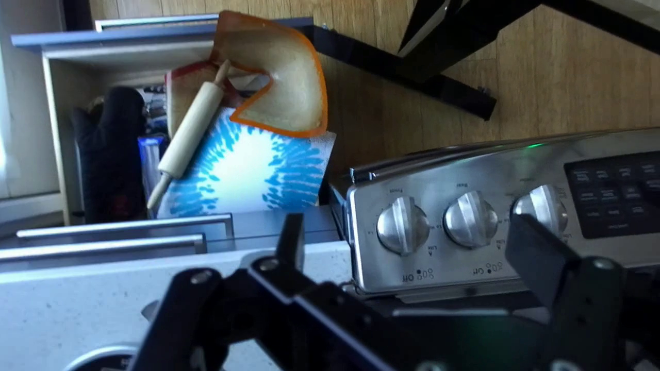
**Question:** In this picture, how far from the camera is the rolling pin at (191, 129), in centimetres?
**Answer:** 96.6 centimetres

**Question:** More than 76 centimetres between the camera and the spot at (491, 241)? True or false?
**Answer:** false

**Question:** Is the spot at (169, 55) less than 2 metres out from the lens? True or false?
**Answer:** true

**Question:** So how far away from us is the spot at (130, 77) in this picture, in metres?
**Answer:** 1.056 metres

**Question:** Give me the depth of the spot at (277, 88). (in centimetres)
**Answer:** 102.3 centimetres

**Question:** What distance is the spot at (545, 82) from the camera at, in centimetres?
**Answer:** 131.1 centimetres

